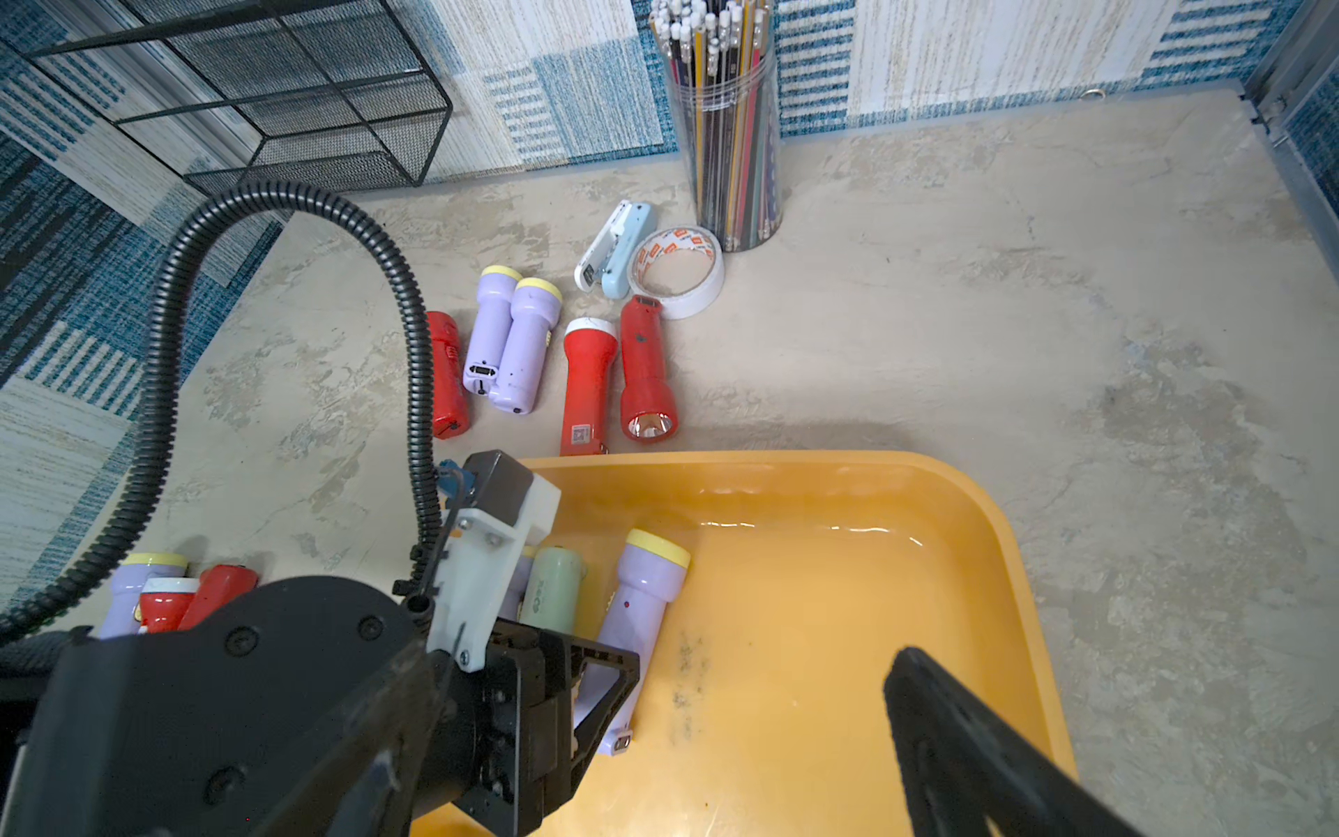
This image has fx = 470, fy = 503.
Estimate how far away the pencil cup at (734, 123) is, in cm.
37.4
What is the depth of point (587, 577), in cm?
35.5
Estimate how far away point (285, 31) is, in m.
0.537
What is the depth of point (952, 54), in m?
0.453
